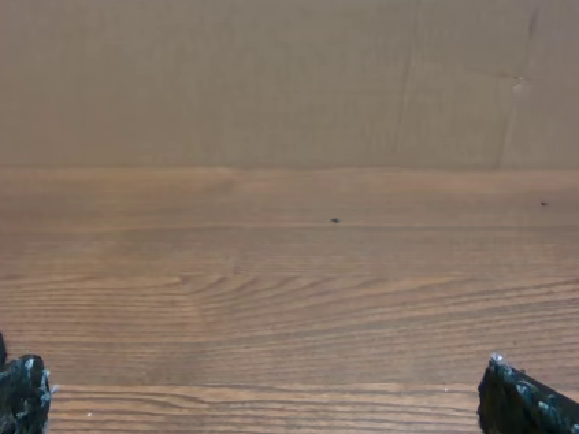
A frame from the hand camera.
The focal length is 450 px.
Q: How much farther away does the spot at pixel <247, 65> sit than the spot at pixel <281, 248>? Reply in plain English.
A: Something like 0.119 meters.
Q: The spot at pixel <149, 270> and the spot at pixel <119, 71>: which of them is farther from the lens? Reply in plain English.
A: The spot at pixel <119, 71> is more distant.
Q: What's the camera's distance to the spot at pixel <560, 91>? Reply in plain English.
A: 0.594 meters.
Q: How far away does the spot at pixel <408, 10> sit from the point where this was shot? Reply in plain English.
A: 0.544 meters or so.
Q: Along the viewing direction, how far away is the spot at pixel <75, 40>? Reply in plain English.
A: About 0.546 meters from the camera.
